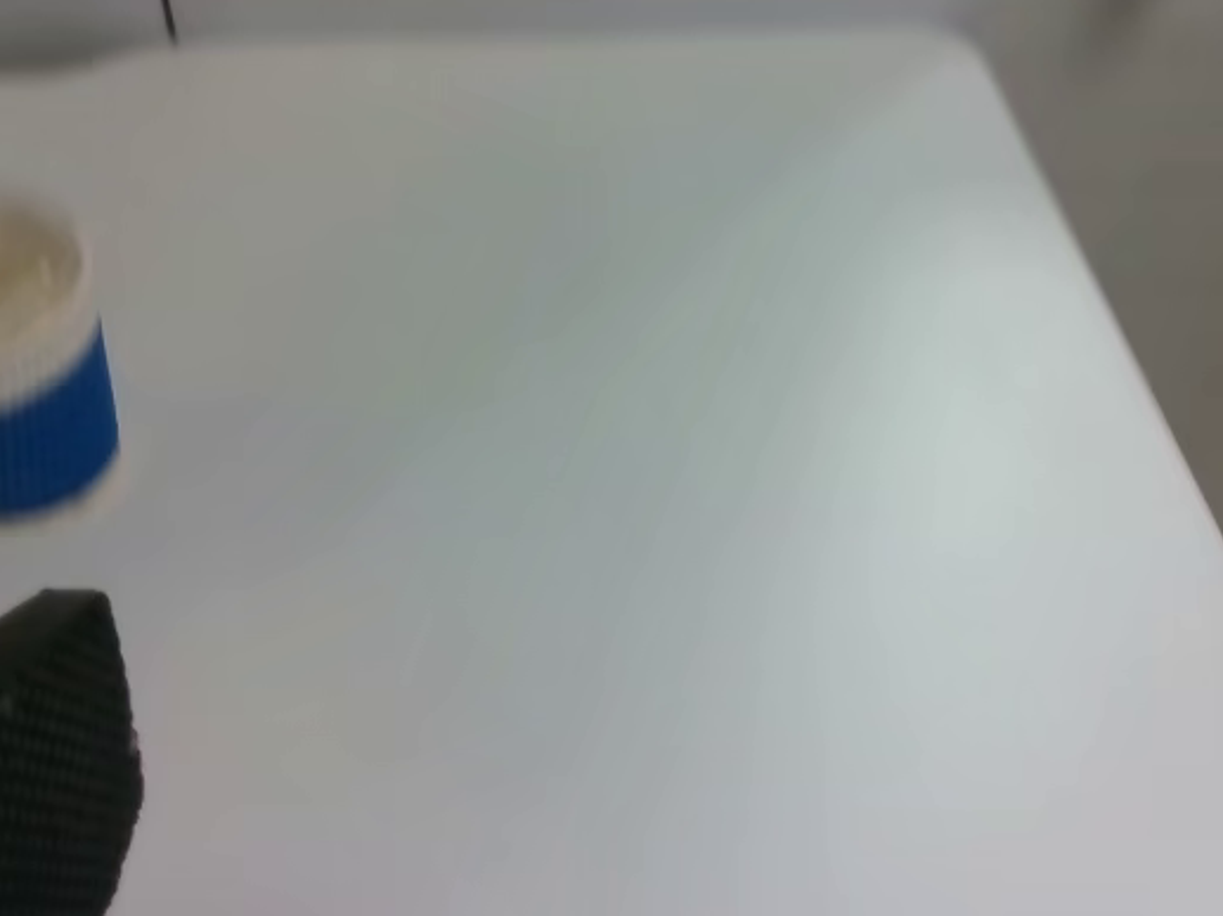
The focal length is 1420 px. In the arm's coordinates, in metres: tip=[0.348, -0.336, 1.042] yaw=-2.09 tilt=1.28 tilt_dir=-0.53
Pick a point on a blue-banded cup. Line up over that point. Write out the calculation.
Blue-banded cup: at (15, 368)
Where the gripper would land: below the image
Gap right in the image ≈ -0.191 m
Gap up in the image ≈ 0.248 m
Image right, in the arm's axes = (cos(yaw), sin(yaw)) = (cos(-2.09), sin(-2.09)) = (-0.496, -0.868)
Image up, in the arm's axes = (-sin(yaw), cos(yaw)) = (0.868, -0.496)
Move = gap right · image right + gap up · image up = -0.191 · (-0.496, -0.868) + 0.248 · (0.868, -0.496) = (0.310, 0.043) m
Goal = tip + move = (0.348, -0.336) + (0.310, 0.043) = (0.658, -0.293) m
Distance to move = √(0.310² + 0.043²) = 0.313 m
Lined up before the move (within 0.02 m)? 0.313 ≥ 0.02, so no
